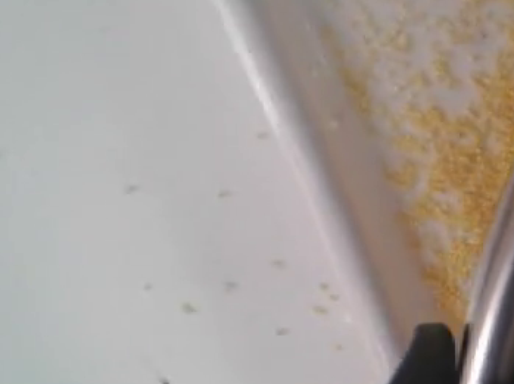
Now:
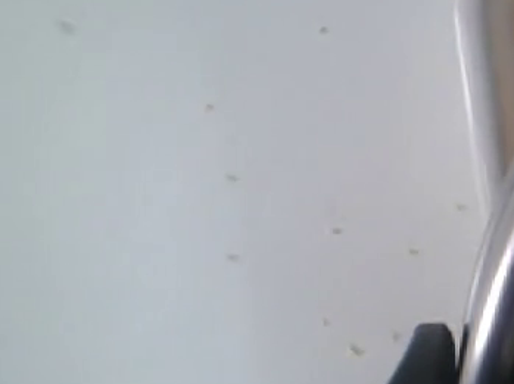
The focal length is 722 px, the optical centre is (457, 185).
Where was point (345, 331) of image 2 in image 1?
[175, 292]
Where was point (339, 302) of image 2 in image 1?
[161, 263]
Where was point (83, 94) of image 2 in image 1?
out of view
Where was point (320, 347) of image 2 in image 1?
[151, 314]
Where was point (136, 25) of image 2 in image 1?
out of view
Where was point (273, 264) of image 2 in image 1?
[77, 237]
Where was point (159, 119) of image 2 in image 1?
out of view
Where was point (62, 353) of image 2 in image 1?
out of view
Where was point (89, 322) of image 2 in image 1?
out of view
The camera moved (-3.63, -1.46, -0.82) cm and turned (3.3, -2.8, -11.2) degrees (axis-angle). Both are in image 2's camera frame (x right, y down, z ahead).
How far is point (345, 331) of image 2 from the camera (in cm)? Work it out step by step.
Same point in image 1: (175, 292)
Lens distortion: small
Without the rotation = (175, 292) rotated by (-3.3, 2.8, 11.2) degrees = (194, 279)
Parallax in x = 194 − 345 = -151 px
Pixels from centre = 194 − 457 = -263 px
Depth = (focal length × move right − pixels from centre × move ahead) ÷ parallax = (722 × (-3.63) − (-263) × (-0.82)) ÷ (-151) = (-2620.86 − 215.66) ÷ (-151) = -2836.52 ÷ (-151) = 18.8 cm
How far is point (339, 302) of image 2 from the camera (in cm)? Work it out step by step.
Same point in image 1: (161, 263)
Lens distortion: small
Without the rotation = (161, 263) rotated by (-3.3, 2.8, 11.2) degrees = (186, 248)
Parallax in x = 186 − 339 = -153 px
Pixels from centre = 186 − 457 = -271 px
Depth = (focal length × move right − pixels from centre × move ahead) ÷ parallax = (722 × (-3.63) − (-271) × (-0.82)) ÷ (-153) = (-2620.86 − 222.22) ÷ (-153) = -2843.08 ÷ (-153) = 18.6 cm
